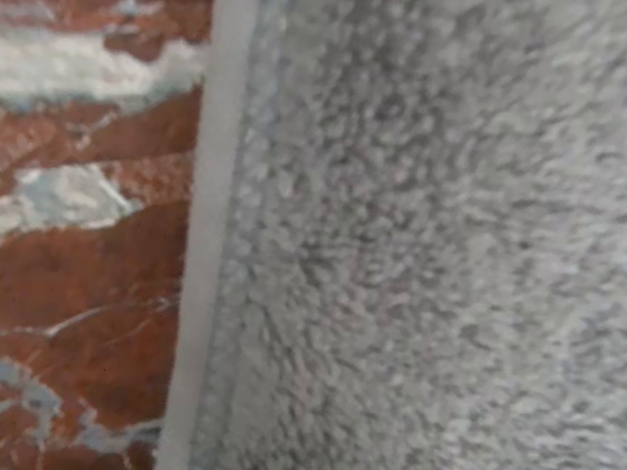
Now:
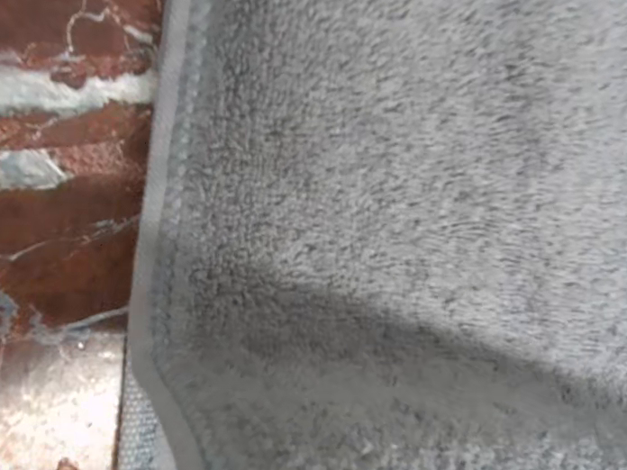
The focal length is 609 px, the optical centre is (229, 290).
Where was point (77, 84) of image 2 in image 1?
[148, 53]
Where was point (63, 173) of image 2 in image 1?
[127, 201]
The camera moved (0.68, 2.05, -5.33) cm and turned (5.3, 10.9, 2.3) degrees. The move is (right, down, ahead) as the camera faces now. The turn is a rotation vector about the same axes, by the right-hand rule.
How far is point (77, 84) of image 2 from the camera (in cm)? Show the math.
In image 1: (148, 53)
Lens distortion: small, but non-square pixels can throw off triangulation
Depth by eye: about 12.6 cm
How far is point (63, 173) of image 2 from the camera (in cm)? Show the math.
In image 1: (127, 201)
Lens distortion: small, but non-square pixels can throw off triangulation
Depth by eye: about 12.9 cm
